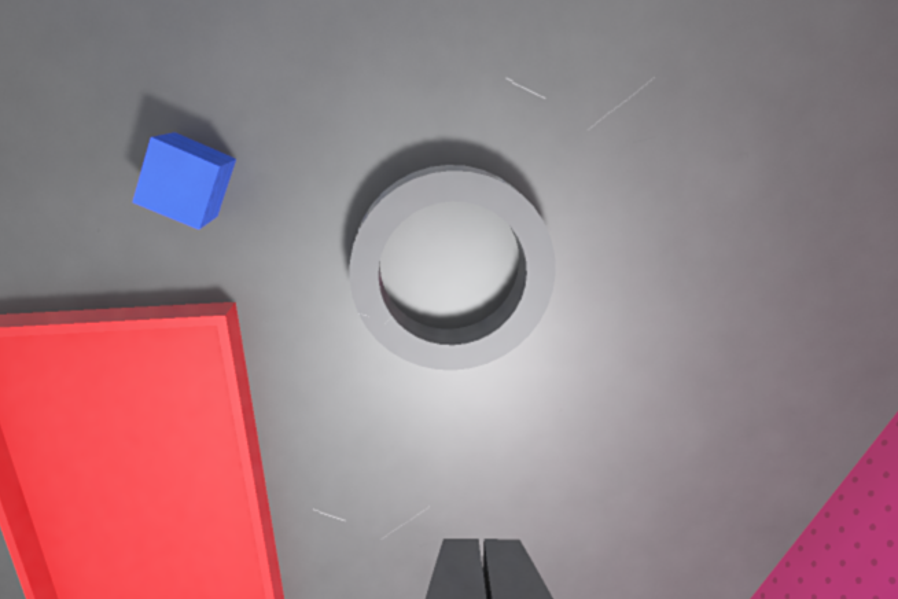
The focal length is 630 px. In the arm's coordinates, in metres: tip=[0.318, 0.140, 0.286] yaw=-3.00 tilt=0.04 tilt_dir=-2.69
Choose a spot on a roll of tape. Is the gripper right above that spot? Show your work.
Roll of tape: pixel (482, 333)
Going straight down, the gripper lands at: (431, 261)
Error right in the image ≈ 0.026 m
Error up in the image ≈ -0.036 m
Image right, in the arm's axes = (cos(yaw), sin(yaw)) = (cos(-3.00), sin(-3.00)) = (-0.990, -0.141)
Image up, in the arm's axes = (-sin(yaw), cos(yaw)) = (0.141, -0.990)
Move = error right · image right + error up · image up = 0.026 · (-0.990, -0.141) + (-0.036) · (0.141, -0.990) = (-0.031, 0.032) m
Target = tip + move = (0.318, 0.140) + (-0.031, 0.032) = (0.287, 0.172) m
Distance to move = √((-0.031)² + 0.032²) = 0.045 m
Lined up (within 0.02 m)? 0.045 ≥ 0.02, so no
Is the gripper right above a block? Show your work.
Block: pixel (183, 179)
Going straight down, the gripper lands at: (431, 261)
Error right in the image ≈ -0.116 m
Error up in the image ≈ 0.050 m
Image right, in the arm's axes = (cos(yaw), sin(yaw)) = (cos(-3.00), sin(-3.00)) = (-0.990, -0.141)
Image up, in the arm's axes = (-sin(yaw), cos(yaw)) = (0.141, -0.990)
Move = error right · image right + error up · image up = -0.116 · (-0.990, -0.141) + 0.050 · (0.141, -0.990) = (0.122, -0.033) m
Target = tip + move = (0.318, 0.140) + (0.122, -0.033) = (0.440, 0.107) m
Distance to move = √(0.122² + (-0.033)²) = 0.126 m
Lined up (within 0.02 m)? 0.126 ≥ 0.02, so no
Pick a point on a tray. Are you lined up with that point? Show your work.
Tray: pixel (124, 474)
Going straight down, the gripper lands at: (431, 261)
Error right in the image ≈ -0.188 m
Error up in the image ≈ -0.129 m
Image right, in the arm's axes = (cos(yaw), sin(yaw)) = (cos(-3.00), sin(-3.00)) = (-0.990, -0.141)
Image up, in the arm's axes = (-sin(yaw), cos(yaw)) = (0.141, -0.990)
Move = error right · image right + error up · image up = -0.188 · (-0.990, -0.141) + (-0.129) · (0.141, -0.990) = (0.168, 0.154) m
Target = tip + move = (0.318, 0.140) + (0.168, 0.154) = (0.486, 0.294) m
Distance to move = √(0.168² + 0.154²) = 0.228 m
Lined up (within 0.02 m)? 0.228 ≥ 0.02, so no
